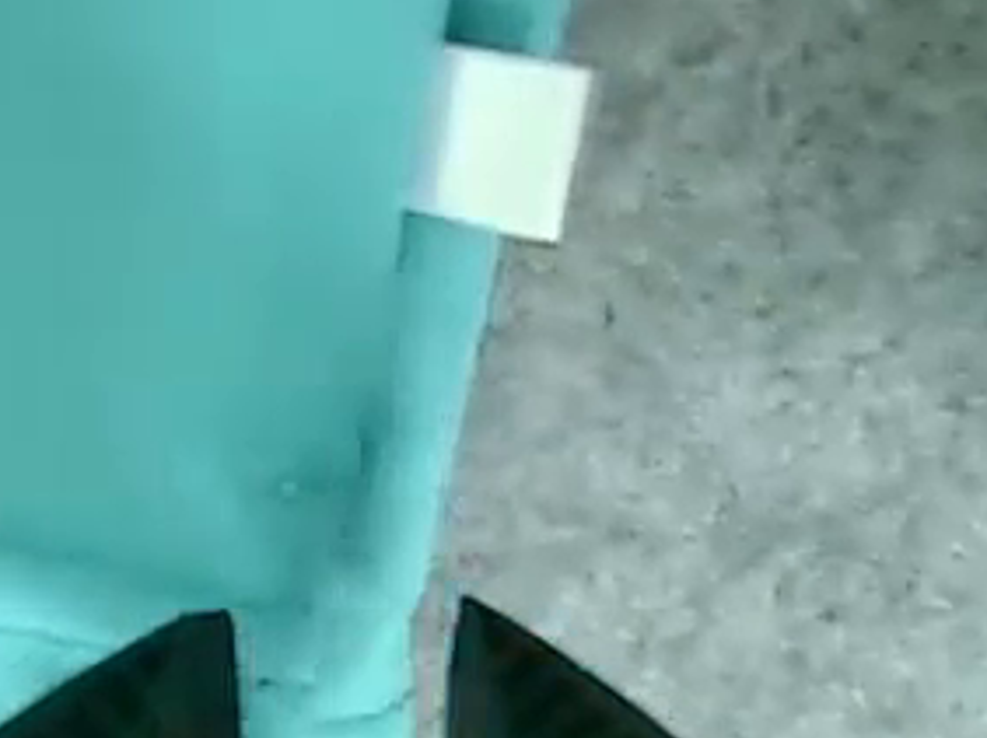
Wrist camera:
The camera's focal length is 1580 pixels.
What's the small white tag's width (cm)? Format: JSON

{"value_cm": 1.2}

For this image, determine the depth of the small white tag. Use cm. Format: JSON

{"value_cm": 12.5}

